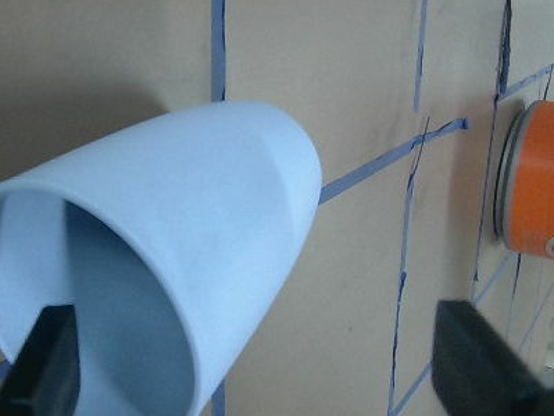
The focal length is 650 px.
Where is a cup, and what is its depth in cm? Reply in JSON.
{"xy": [165, 228], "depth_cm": 15.5}
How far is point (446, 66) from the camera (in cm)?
51.1
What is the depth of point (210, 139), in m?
0.191
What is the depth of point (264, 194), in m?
0.192
